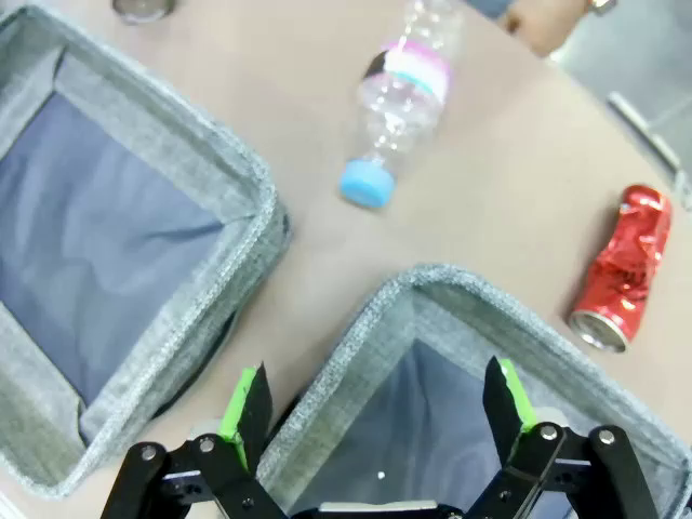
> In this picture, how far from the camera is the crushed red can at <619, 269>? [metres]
It's 0.237 metres away.
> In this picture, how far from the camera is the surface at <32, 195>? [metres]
It's 0.231 metres away.
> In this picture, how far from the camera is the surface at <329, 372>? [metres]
It's 0.159 metres away.
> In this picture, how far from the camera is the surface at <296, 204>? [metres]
It's 0.255 metres away.
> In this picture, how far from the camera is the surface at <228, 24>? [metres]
It's 0.268 metres away.
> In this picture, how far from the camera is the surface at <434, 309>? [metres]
It's 0.239 metres away.
